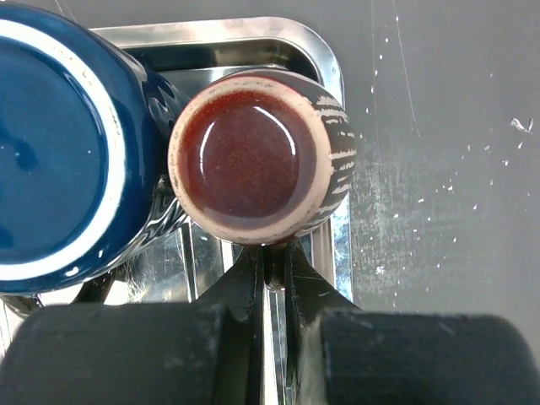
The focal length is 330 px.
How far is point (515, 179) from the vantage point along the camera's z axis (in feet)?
0.58

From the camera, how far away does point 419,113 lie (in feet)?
0.57

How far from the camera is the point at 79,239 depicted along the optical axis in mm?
90

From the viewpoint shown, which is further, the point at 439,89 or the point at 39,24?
the point at 439,89

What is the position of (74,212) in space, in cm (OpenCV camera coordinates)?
(-5.5, 0.3, 9.0)

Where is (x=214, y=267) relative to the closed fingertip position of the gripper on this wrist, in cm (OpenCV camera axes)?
(-3.4, 1.6, 3.1)

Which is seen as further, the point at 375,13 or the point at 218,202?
the point at 375,13

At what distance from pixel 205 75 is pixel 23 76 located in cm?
9.4

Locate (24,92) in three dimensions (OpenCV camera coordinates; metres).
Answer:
(-0.066, -0.029, 0.086)

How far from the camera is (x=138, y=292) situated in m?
0.18

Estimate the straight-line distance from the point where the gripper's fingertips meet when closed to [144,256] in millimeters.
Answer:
78

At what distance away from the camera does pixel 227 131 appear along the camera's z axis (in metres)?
0.08

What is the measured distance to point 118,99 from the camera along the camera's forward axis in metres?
0.09

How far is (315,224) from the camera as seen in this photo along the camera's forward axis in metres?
0.09

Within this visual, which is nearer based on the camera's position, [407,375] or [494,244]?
[407,375]

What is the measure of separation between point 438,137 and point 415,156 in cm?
1.5

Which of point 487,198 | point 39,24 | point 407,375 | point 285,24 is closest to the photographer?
point 407,375

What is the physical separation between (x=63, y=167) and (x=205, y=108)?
0.144 feet

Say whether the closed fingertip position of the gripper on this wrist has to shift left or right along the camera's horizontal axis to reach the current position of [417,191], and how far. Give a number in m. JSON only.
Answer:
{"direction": "right", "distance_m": 0.076}

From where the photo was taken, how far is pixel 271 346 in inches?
7.33

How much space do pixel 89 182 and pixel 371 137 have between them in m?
0.14

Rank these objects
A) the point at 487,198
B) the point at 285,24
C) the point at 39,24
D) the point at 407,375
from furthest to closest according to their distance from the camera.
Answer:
the point at 487,198, the point at 285,24, the point at 39,24, the point at 407,375

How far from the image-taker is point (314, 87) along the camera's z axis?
8.5 centimetres

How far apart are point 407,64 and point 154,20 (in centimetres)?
13.0

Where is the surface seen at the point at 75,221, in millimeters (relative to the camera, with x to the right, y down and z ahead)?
(-55, 5, 90)

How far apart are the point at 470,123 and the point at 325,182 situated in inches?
5.43

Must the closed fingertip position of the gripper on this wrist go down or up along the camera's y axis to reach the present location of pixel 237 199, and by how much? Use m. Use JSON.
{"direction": "up", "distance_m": 0.020}
